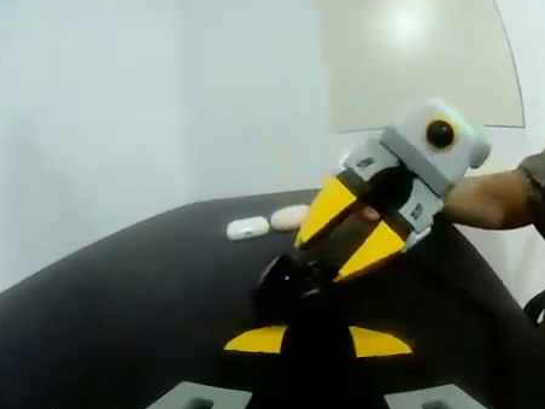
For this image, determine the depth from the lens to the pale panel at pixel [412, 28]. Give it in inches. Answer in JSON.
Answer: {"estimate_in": 19.5}
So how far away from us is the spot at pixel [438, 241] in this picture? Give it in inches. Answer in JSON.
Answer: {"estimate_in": 8.8}
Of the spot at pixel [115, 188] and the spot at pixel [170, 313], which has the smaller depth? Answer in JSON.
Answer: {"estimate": "spot at pixel [170, 313]"}
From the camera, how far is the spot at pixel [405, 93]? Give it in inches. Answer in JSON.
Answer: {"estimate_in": 21.9}
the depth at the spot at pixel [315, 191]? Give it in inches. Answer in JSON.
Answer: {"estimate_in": 25.6}
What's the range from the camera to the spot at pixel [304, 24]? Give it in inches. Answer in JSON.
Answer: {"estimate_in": 23.4}
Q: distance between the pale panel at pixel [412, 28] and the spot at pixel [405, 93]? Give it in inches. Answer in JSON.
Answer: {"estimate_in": 8.0}
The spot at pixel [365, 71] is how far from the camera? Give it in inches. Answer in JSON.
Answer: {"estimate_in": 22.7}
